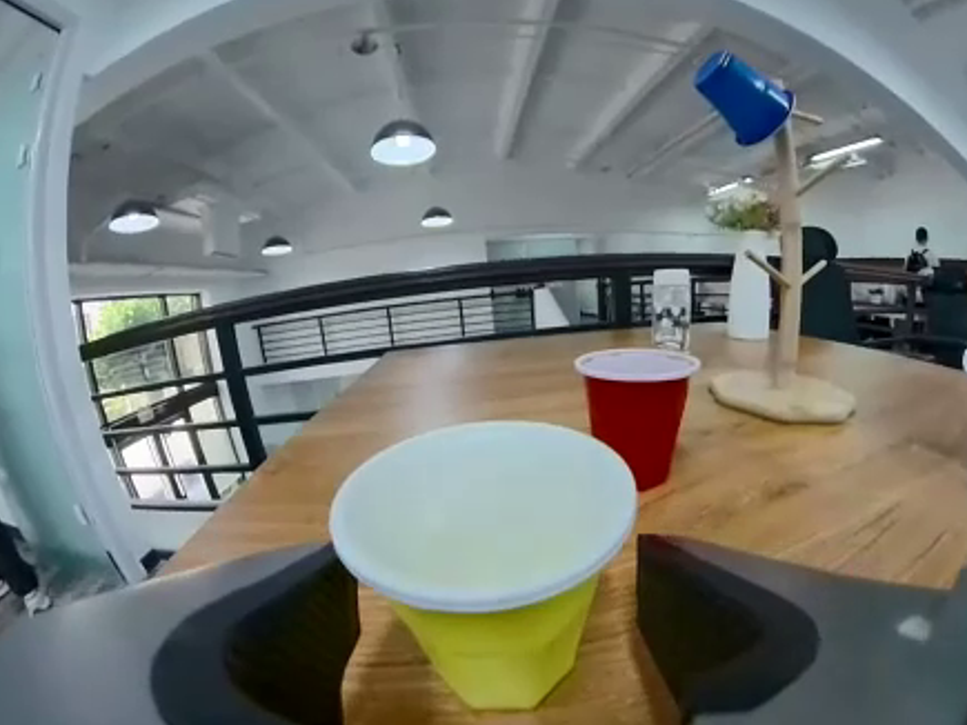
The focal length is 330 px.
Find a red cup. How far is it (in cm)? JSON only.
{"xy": [639, 390], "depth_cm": 16.3}
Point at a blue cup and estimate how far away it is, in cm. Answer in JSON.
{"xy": [743, 112], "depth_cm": 20.8}
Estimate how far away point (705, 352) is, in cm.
53.9
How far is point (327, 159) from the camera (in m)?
3.962
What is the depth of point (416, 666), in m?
0.092
